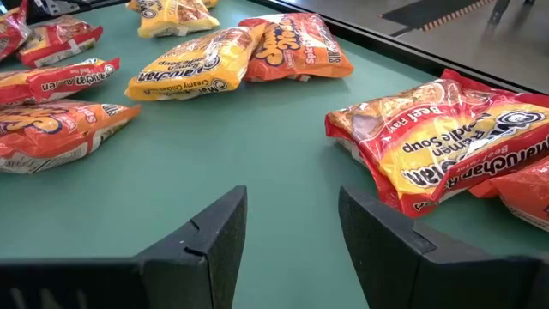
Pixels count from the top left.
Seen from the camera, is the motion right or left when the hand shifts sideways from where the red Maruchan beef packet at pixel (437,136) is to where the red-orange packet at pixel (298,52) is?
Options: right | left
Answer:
left
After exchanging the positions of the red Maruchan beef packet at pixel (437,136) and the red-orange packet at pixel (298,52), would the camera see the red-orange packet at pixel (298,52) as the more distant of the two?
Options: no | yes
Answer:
no
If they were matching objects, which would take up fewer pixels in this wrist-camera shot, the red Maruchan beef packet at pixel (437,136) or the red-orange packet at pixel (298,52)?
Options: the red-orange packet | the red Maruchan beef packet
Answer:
the red-orange packet
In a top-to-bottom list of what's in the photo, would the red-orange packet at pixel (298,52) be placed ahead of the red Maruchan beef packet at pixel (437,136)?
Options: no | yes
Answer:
yes
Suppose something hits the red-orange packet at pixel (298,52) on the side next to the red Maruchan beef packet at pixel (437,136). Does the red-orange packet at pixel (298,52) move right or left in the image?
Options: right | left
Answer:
left
